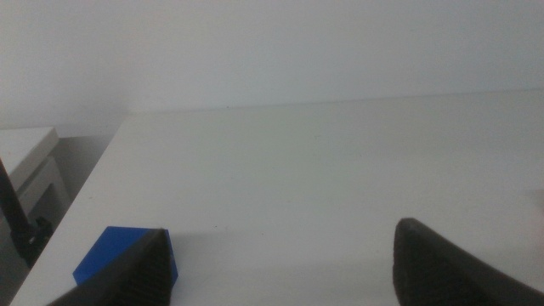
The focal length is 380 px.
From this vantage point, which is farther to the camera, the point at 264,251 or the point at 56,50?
the point at 56,50

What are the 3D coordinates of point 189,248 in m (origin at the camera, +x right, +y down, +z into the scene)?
(-0.079, 0.086, 0.355)

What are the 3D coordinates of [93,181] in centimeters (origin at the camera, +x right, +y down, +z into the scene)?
(-22.1, 3.2, 46.8)

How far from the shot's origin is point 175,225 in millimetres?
386

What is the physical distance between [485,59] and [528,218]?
1.131 feet

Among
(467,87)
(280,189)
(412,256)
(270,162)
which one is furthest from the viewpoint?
(467,87)

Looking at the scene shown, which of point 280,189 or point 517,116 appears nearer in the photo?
point 280,189

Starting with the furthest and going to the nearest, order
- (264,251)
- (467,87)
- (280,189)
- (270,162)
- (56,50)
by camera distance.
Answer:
(467,87) → (56,50) → (270,162) → (280,189) → (264,251)

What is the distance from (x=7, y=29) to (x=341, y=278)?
1.973 feet

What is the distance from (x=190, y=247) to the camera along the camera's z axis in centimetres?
35.6

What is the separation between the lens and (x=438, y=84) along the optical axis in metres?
0.638

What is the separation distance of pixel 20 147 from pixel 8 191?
5.23 inches

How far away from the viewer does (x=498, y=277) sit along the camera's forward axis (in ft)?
0.264

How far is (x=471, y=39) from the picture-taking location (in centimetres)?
60.3

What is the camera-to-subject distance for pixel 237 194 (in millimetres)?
426

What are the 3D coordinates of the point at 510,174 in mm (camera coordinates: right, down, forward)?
(261, 22, 431)

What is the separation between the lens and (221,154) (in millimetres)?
509

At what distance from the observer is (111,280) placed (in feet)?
0.279

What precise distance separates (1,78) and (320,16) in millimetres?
513

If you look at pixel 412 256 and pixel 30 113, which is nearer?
pixel 412 256

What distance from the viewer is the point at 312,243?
0.352 meters

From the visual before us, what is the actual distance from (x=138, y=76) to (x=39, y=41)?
0.150m

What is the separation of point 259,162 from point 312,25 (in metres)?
0.243
